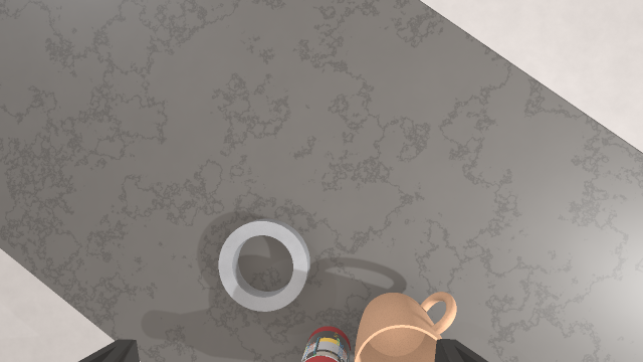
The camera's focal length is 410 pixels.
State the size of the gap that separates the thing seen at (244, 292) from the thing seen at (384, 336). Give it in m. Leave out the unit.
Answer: 0.078
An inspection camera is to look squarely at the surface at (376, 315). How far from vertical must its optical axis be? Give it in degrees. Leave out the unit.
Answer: 88
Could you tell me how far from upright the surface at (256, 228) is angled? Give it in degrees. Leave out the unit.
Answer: 90
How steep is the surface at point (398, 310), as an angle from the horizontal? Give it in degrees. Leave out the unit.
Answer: 88
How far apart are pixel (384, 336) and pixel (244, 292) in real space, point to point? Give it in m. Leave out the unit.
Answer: 0.181
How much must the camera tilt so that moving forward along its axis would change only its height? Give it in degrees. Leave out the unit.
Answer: 6
